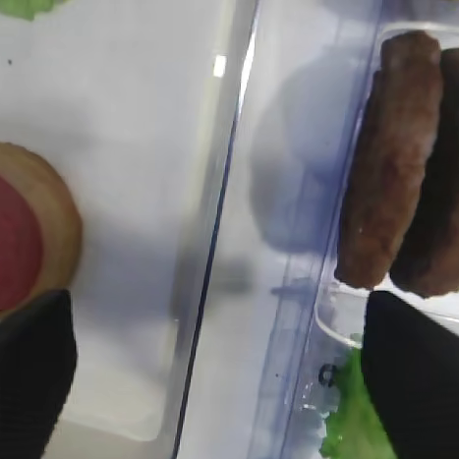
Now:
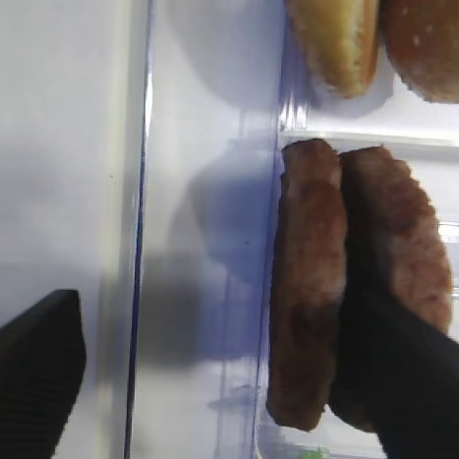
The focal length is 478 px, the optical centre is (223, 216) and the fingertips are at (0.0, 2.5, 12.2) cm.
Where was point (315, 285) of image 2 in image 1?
[408, 137]
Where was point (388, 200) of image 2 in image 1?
out of view
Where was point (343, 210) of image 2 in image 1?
[441, 79]
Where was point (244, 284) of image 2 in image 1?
[319, 183]
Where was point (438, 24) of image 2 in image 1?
out of view
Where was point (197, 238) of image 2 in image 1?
[280, 135]
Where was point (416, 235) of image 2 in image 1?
out of view
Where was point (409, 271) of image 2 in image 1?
out of view
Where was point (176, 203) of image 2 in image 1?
[266, 103]
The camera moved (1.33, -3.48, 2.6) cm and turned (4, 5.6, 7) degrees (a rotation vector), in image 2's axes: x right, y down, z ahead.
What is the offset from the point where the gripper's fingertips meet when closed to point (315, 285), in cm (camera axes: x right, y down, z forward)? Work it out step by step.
Same point in image 1: (408, 137)
Lens distortion: small
Without the rotation = (408, 137) rotated by (-4, -5.6, -7) degrees = (346, 155)
Disparity in y = 155 - 285 = -130 px
Pixels from centre = 155 - 216 = -61 px
Depth = (focal length * move down - pixels from centre * move ahead) / disparity = (478 * (-3.48) - (-61) * 2.6) / (-130) = (-1663.44 - (-158.6)) / (-130) = -1504.84 / (-130) = 11.6 cm
Right of the camera = (x - centre x) * depth / focal length = (315 - 223) * 11.6 / 478 = 2.2 cm
Down from the camera = (y - centre y) * depth / focal length = (285 - 216) * 11.6 / 478 = 1.7 cm
From the fingertips = (right, down, depth) - fingertips = (2.2, 1.7, 11.6) - (0.0, 2.5, 12.2) = (2.2, -0.8, -0.6) cm
If I closed now, would that point be between the fingertips? maybe
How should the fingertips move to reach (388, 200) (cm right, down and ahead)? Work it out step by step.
Same point in image 1: out of view, so can't triangulate
Estimated depth ~ 12.7 cm
Right of the camera = (x - centre x) * depth / focal length = (388 - 223) * 12.7 / 478 = 4.4 cm
Down from the camera = (y - centre y) * depth / focal length = (200 - 216) * 12.7 / 478 = -0.4 cm
From the fingertips = (right, down, depth) - fingertips = (4.4, -0.4, 12.7) - (0.0, 2.5, 12.2) = (4.4, -2.9, 0.5) cm
If I closed now, would that point be between the fingertips? no
